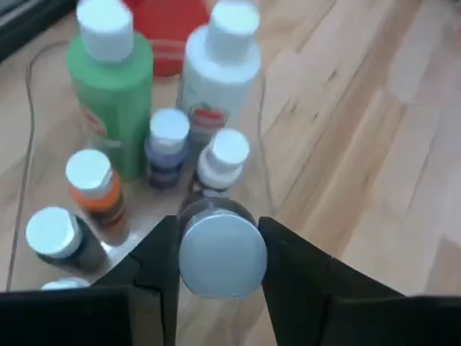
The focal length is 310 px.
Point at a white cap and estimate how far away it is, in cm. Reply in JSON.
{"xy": [104, 28], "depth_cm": 15.2}
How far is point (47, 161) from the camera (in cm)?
29.5
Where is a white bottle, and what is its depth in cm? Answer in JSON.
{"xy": [223, 52], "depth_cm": 18.0}
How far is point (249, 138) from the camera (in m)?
0.34
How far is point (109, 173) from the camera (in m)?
0.20
